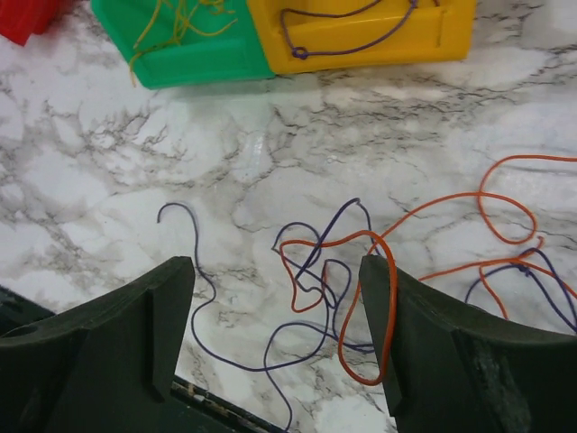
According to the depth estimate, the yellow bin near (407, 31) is seven inches from the camera.
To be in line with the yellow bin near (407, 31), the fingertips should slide three inches to the right.
